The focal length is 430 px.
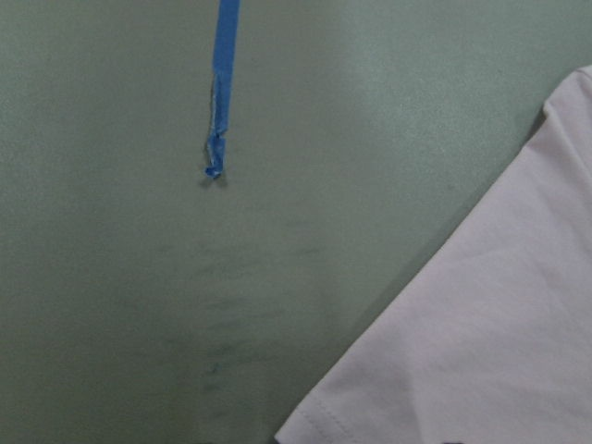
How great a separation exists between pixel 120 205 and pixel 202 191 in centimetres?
3.4

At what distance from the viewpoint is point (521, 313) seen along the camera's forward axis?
6.95 inches

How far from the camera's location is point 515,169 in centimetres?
19.8

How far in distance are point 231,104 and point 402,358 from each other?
0.436ft

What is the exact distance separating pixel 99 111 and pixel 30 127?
30mm

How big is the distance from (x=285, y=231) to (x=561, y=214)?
124mm

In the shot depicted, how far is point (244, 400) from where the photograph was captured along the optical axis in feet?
0.523

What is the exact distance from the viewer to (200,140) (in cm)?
19.2

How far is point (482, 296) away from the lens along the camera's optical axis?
178 millimetres

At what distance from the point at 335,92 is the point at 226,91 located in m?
0.051

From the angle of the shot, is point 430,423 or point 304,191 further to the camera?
point 304,191

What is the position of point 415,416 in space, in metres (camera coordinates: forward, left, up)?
(0.161, -0.045, -0.072)

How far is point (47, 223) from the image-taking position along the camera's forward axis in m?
0.175

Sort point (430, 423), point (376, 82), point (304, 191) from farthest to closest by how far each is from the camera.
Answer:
point (376, 82), point (304, 191), point (430, 423)

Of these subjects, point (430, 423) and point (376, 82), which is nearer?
point (430, 423)

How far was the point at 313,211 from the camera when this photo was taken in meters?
0.185

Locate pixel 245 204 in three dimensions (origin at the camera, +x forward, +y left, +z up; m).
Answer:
(0.184, 0.022, 0.008)

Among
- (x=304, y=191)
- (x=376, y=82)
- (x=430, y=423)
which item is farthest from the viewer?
(x=376, y=82)

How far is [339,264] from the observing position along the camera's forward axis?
7.02 inches

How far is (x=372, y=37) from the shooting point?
0.709ft

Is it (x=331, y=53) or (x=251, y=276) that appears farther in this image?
(x=331, y=53)

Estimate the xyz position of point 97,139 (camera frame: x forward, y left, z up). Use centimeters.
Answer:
(18.8, 8.7, 3.7)

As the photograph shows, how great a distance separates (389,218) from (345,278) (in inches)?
1.32
